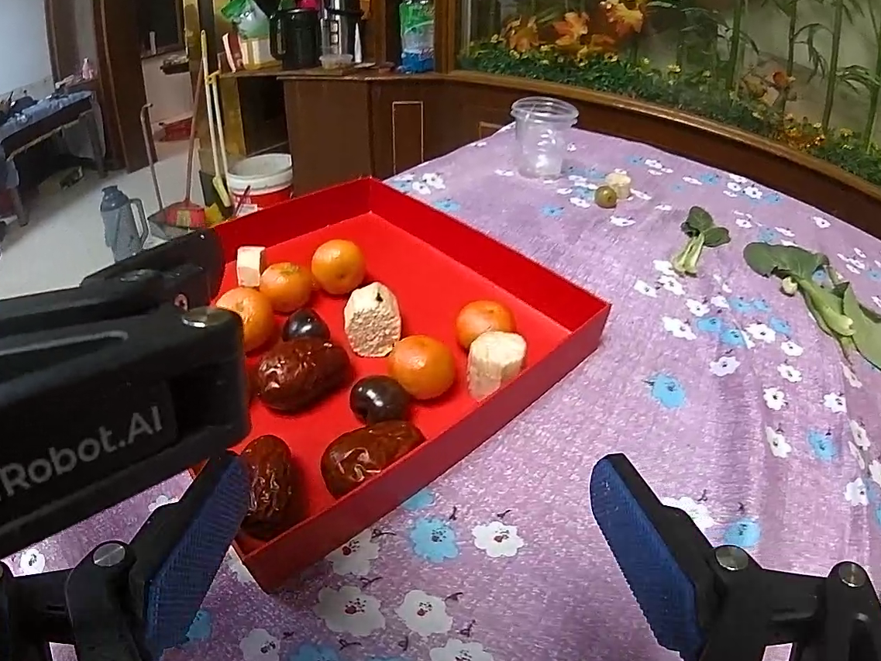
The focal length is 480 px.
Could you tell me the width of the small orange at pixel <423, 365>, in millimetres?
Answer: It's about 34 millimetres across.
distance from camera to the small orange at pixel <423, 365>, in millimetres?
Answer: Its depth is about 232 millimetres.
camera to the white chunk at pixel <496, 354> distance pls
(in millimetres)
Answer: Close to 232 millimetres.
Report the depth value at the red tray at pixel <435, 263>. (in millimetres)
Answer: Approximately 350 millimetres.
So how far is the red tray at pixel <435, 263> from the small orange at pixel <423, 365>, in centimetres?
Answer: roughly 13.5 centimetres
